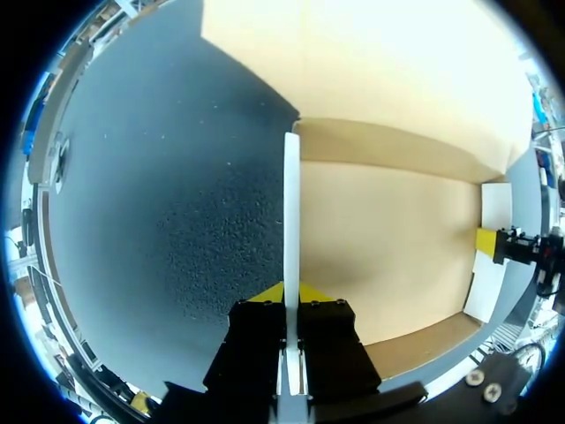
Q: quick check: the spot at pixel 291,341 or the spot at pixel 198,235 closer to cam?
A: the spot at pixel 291,341
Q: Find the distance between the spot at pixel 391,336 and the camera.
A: 4.5 inches
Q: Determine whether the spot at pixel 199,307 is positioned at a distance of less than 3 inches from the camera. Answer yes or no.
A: no
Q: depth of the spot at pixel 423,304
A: 4.4 inches
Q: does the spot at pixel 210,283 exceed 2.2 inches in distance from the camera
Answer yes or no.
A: yes
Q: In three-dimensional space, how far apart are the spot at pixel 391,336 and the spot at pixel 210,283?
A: 5.8 inches
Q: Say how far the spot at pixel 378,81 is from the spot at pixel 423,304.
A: 7.1 inches
